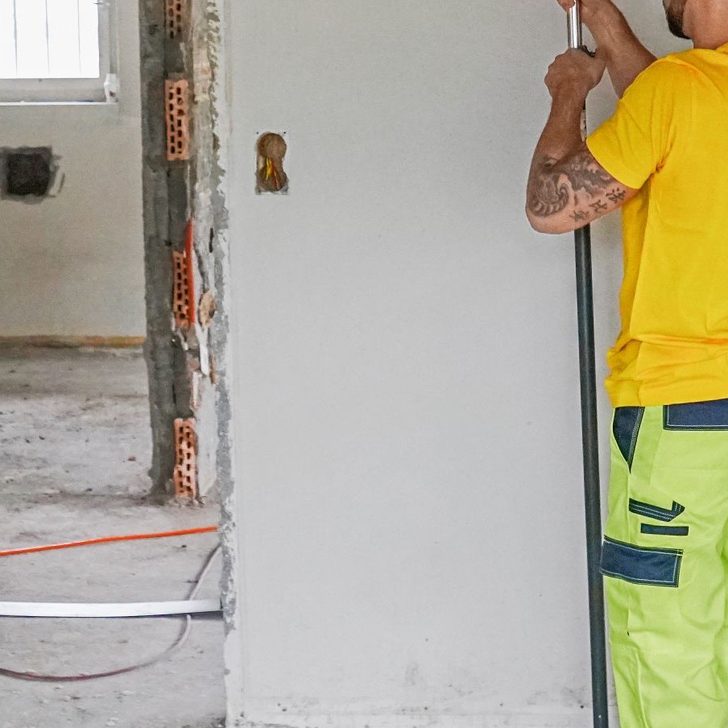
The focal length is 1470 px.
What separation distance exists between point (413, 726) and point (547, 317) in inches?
32.8

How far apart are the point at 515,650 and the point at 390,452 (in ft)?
1.47

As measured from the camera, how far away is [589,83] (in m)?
2.23

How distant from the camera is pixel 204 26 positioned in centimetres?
454

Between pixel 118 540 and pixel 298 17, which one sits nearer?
pixel 298 17

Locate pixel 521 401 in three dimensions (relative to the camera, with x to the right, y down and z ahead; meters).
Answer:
(0.30, 0.07, 2.77)

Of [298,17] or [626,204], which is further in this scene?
[298,17]

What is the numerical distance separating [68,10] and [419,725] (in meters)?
5.06

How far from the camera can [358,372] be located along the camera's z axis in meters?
2.80

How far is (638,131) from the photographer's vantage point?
2.07m

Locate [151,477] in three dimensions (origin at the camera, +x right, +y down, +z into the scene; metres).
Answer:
(-0.67, 0.36, 4.87)

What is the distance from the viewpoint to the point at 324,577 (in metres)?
2.88

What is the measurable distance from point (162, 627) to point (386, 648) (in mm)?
941

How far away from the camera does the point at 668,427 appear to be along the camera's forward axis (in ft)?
7.13

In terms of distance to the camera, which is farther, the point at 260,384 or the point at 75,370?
the point at 75,370

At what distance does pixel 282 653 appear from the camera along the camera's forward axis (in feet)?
9.56

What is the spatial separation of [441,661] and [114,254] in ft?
15.1

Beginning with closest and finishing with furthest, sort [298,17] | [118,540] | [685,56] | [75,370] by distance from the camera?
[685,56] < [298,17] < [118,540] < [75,370]

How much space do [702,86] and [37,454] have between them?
3782 mm

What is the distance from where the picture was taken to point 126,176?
7.08 metres

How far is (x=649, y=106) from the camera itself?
2.06m

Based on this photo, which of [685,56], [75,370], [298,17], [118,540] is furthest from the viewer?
[75,370]

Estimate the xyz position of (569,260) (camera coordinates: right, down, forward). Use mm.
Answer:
(381, -191, 2706)
